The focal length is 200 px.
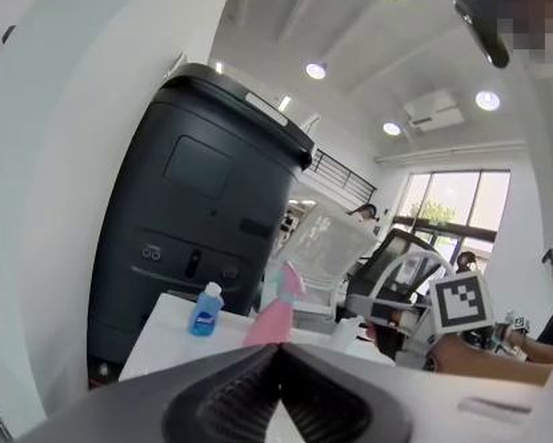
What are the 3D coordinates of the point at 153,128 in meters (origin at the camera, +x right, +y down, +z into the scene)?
(-0.303, -0.238, 0.445)

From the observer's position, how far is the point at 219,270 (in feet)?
1.886

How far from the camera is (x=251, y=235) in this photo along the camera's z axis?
2.012 feet

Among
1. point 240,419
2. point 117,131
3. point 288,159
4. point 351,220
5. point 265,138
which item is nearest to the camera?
point 240,419

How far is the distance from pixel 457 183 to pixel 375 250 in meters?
5.609

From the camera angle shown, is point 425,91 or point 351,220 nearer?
point 351,220

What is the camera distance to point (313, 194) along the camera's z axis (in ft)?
20.065

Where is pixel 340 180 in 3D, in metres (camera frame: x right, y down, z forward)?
(2.027, -1.328, 6.239)

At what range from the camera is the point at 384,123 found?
5.489 m

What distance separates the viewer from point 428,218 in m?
4.889

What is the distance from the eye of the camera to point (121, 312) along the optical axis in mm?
441

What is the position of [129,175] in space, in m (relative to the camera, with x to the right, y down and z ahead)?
(-0.358, -0.121, 0.433)

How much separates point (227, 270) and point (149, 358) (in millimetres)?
367

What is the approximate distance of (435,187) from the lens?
4.936 m

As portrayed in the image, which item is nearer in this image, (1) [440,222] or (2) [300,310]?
(2) [300,310]

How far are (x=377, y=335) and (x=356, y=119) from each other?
6804mm

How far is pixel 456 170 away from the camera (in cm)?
432.5

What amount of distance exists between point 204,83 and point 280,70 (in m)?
5.856

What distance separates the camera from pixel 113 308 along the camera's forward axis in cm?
43.1

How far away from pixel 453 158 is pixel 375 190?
2780mm

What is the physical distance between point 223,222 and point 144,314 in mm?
349

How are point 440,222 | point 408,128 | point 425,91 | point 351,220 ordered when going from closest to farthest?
point 351,220
point 425,91
point 440,222
point 408,128
